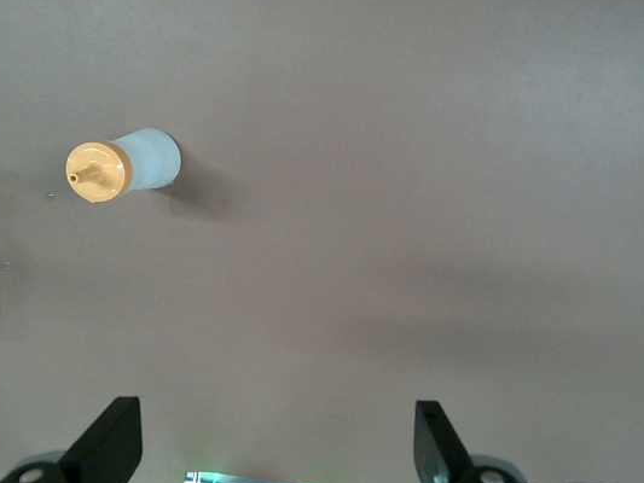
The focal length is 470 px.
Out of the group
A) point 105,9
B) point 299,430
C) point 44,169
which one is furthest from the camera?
point 299,430

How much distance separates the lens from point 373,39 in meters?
0.53

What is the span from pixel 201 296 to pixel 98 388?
0.669ft

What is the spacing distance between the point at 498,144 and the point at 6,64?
0.59m

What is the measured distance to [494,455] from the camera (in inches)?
26.82

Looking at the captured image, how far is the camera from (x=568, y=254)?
60.6cm

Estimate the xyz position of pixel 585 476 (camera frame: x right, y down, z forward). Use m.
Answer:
(0.388, 0.347, 0.693)

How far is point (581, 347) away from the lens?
0.64 m

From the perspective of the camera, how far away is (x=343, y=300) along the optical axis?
0.61 metres

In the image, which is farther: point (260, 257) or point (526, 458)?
point (526, 458)

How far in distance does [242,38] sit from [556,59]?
0.36 meters

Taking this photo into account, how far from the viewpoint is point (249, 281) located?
1.987 ft

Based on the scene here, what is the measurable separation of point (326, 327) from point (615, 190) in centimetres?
40.4

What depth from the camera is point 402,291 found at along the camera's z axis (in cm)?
61.3

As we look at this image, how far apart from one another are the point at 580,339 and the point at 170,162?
22.82 inches

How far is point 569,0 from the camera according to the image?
0.53 m

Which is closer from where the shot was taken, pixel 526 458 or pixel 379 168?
pixel 379 168

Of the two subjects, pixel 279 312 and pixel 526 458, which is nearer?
pixel 279 312

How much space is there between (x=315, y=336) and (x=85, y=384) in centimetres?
32.8

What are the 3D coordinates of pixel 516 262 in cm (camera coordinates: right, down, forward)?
(25.1, 2.7, 60.7)

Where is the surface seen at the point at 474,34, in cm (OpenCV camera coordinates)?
(17.4, -23.8, 53.6)

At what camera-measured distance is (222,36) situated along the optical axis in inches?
20.85

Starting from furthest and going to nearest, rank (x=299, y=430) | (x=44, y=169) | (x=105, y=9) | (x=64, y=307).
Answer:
(x=299, y=430) → (x=64, y=307) → (x=44, y=169) → (x=105, y=9)
